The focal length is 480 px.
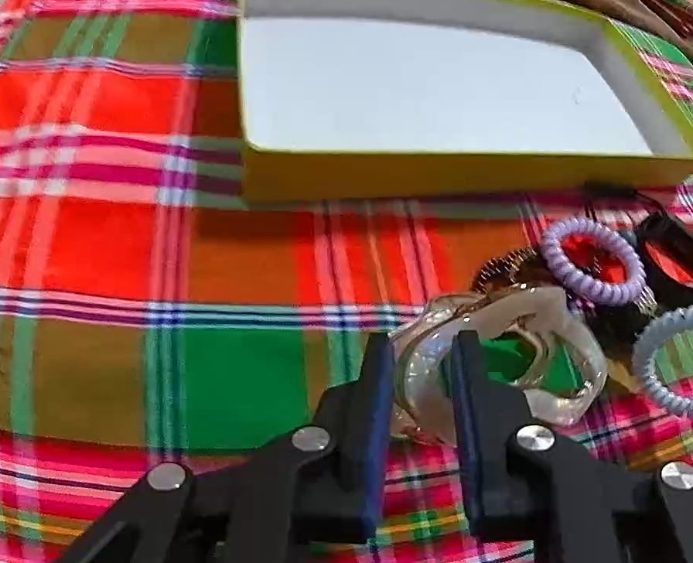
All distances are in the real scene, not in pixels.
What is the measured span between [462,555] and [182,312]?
130mm

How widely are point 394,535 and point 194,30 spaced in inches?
10.44

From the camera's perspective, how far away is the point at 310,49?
244 mm

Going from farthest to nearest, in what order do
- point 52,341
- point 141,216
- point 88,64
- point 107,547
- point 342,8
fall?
point 342,8
point 88,64
point 141,216
point 52,341
point 107,547

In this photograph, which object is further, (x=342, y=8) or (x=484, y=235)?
(x=342, y=8)

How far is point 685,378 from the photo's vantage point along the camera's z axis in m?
0.19

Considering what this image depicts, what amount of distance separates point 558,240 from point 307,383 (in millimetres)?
122

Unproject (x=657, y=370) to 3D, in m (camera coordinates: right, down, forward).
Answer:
(0.146, 0.047, 0.190)

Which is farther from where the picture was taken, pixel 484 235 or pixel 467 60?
pixel 467 60

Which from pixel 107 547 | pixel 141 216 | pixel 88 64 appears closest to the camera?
pixel 107 547

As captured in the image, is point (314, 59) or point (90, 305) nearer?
point (90, 305)

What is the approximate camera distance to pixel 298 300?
178 millimetres

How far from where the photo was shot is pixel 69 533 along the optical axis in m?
0.12

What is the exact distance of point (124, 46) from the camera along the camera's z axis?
0.22 meters

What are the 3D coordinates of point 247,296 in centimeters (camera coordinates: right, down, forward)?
(-3.7, 0.6, 17.4)

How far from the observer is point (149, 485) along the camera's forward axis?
0.236 feet

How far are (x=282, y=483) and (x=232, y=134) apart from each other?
17.3 cm

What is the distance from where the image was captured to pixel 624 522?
0.06 m

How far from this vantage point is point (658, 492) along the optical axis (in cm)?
6.0

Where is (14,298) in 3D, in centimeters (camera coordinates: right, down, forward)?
(-12.8, 1.1, 15.0)

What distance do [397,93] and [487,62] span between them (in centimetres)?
7.9

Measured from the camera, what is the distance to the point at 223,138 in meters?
0.21

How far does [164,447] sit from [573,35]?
0.37 metres
